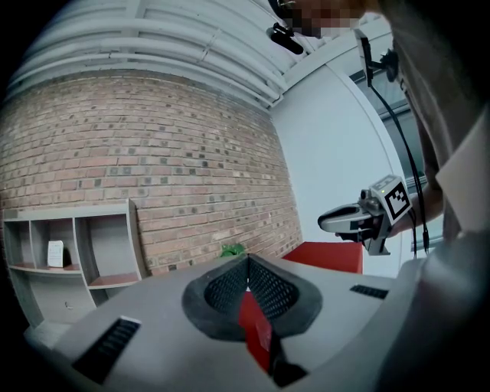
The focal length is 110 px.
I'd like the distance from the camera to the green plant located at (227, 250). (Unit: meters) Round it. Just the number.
0.59

